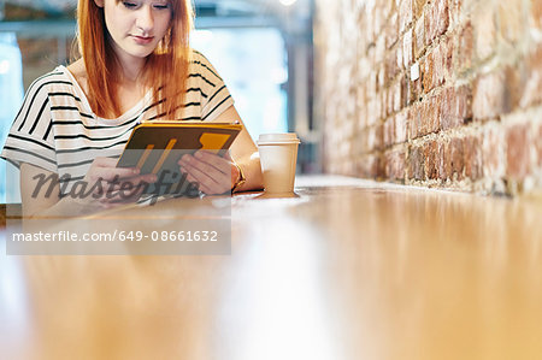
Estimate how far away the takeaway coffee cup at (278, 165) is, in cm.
112.1
